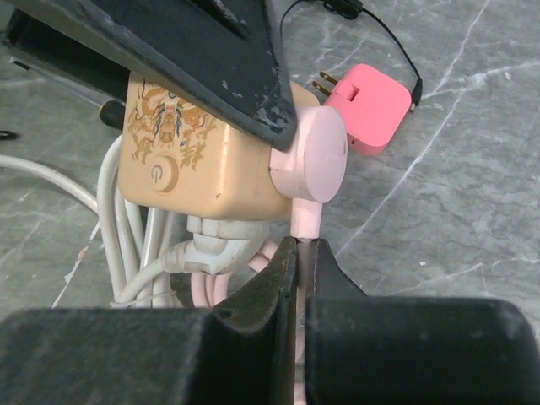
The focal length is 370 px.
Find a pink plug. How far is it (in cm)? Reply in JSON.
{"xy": [307, 168], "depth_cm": 12.4}
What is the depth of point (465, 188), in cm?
28.6
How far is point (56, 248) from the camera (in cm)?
22.0
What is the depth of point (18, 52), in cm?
13.3
